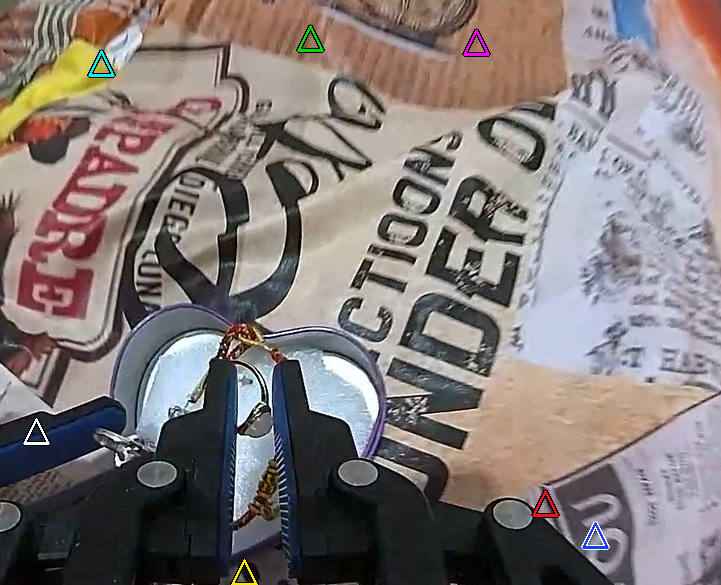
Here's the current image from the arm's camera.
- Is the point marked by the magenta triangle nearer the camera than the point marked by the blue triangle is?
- no
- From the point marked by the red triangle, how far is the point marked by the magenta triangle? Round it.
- 36 centimeters
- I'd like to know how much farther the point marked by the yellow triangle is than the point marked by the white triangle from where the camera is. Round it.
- 5 centimeters
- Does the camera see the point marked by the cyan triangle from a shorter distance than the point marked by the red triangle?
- no
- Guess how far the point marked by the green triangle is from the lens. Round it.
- 35 centimeters
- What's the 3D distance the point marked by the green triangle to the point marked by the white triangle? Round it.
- 34 centimeters
